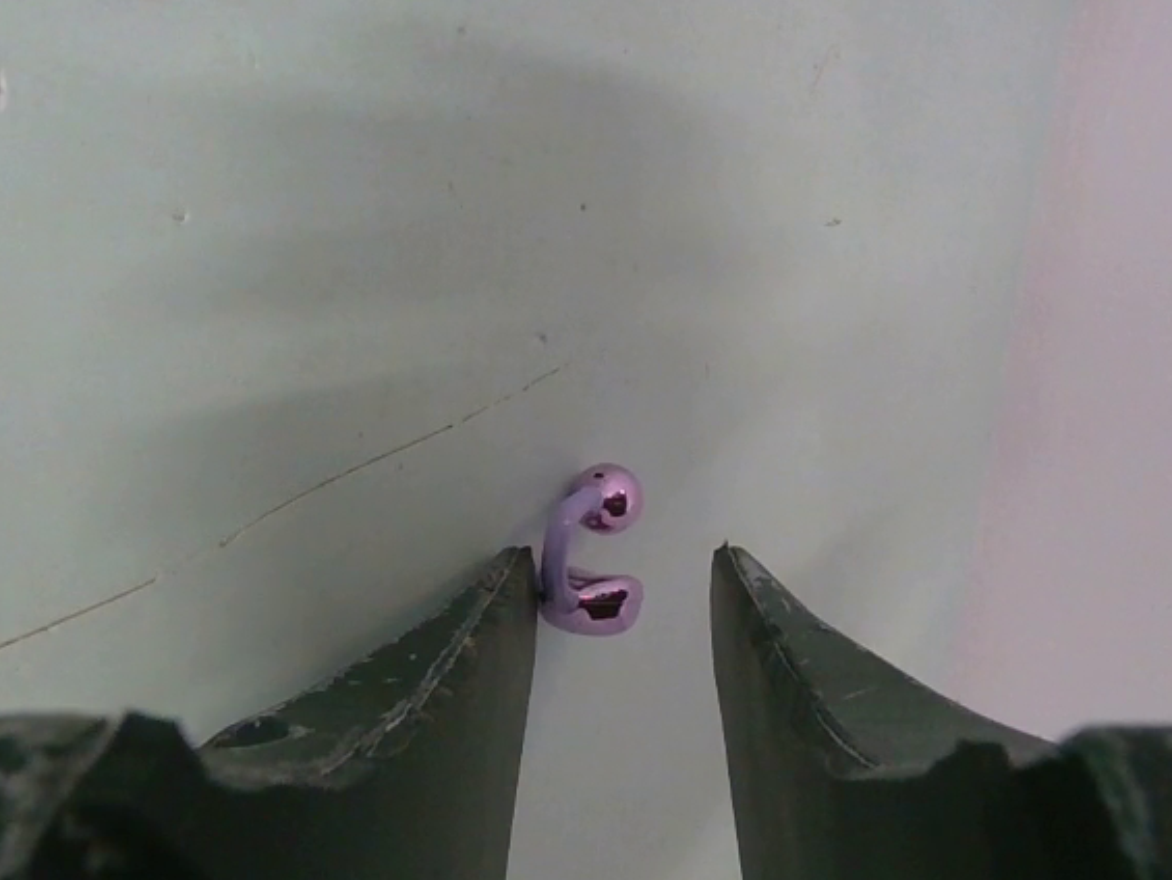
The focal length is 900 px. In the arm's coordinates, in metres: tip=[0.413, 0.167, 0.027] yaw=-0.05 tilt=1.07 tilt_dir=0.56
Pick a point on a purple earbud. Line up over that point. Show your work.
Purple earbud: pixel (590, 605)
Where the gripper would land: (564, 544)
Gap right in the picture ≈ -0.001 m
Gap up in the picture ≈ -0.009 m
Picture right, in the arm's axes = (cos(yaw), sin(yaw)) = (cos(-0.05), sin(-0.05)) = (0.999, -0.050)
Picture up, in the arm's axes = (-sin(yaw), cos(yaw)) = (0.050, 0.999)
Move = gap right · picture right + gap up · picture up = -0.001 · (0.999, -0.050) + (-0.009) · (0.050, 0.999) = (-0.001, -0.009) m
New position = tip + move = (0.413, 0.167) + (-0.001, -0.009) = (0.412, 0.158) m
Distance to move = √((-0.001)² + (-0.009)²) = 0.009 m
Lined up before moving (within 0.02 m)? 0.009 < 0.02, so yes
